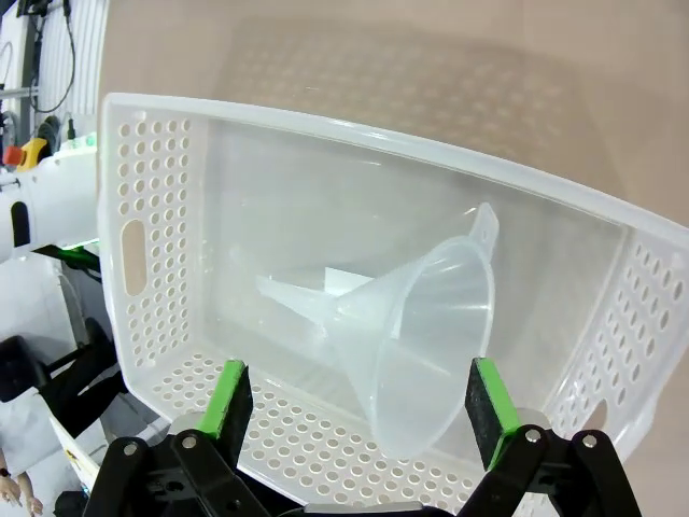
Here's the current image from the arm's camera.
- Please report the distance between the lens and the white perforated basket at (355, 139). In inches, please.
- That's 5.1 in.
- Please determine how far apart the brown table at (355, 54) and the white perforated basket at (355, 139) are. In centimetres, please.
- roughly 8.9 cm
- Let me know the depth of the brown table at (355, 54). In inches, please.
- About 7.3 in from the camera.
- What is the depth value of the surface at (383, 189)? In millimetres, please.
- I'd say 205 mm.
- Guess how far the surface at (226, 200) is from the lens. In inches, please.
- Approximately 10.0 in.
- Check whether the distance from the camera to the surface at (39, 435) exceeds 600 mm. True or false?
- true
